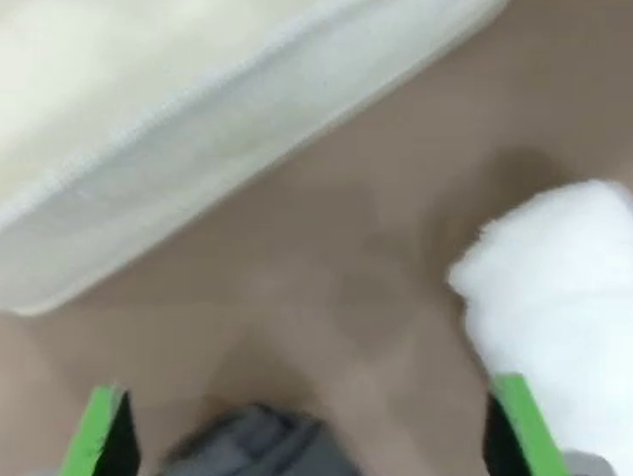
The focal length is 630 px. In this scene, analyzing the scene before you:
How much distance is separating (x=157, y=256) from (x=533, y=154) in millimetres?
183

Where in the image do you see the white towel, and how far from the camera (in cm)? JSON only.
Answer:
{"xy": [613, 333], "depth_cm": 21.8}

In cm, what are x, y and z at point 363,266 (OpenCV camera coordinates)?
(2.1, 1.3, 27.9)

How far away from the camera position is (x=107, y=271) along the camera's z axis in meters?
0.262

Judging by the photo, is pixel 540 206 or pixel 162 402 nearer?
pixel 540 206

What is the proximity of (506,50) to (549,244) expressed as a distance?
0.379 feet

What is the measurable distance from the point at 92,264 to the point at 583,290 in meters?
0.186

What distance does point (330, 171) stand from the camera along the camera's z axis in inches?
10.99

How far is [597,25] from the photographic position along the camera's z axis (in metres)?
0.295

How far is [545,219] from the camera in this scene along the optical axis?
0.227 m

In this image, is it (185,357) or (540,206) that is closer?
(540,206)

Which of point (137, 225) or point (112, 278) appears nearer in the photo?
point (137, 225)

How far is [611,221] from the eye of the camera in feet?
0.722

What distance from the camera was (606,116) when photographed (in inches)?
11.53

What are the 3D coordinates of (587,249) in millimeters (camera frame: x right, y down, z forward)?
(101, 5, 218)

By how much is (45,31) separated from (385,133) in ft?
0.555

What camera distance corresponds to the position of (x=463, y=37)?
0.280 metres

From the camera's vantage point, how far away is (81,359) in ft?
0.869
